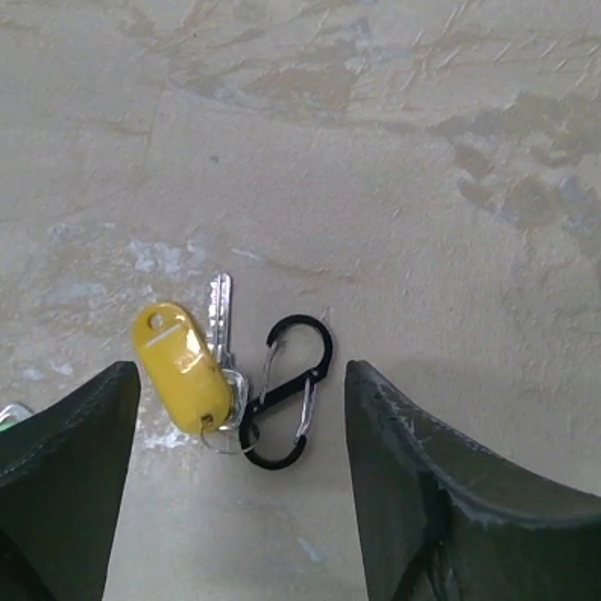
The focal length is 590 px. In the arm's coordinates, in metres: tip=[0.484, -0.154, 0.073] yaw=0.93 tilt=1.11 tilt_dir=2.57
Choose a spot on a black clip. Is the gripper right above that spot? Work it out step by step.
Black clip: at (311, 377)
Spot straight below the gripper: (267, 390)
Error right in the image ≈ 0.015 m
Error up in the image ≈ 0.005 m
Image right, in the arm's axes = (cos(yaw), sin(yaw)) = (cos(0.93), sin(0.93)) = (0.598, 0.802)
Image up, in the arm's axes = (-sin(yaw), cos(yaw)) = (-0.802, 0.598)
Move = error right * image right + error up * image up = 0.015 * (0.598, 0.802) + 0.005 * (-0.802, 0.598) = (0.005, 0.015) m
Goal = tip + move = (0.484, -0.154) + (0.005, 0.015) = (0.489, -0.139) m
Distance to move = sqrt(0.005^2 + 0.015^2) = 0.016 m
Lined up (within 0.02 m)? 0.016 < 0.02, so yes
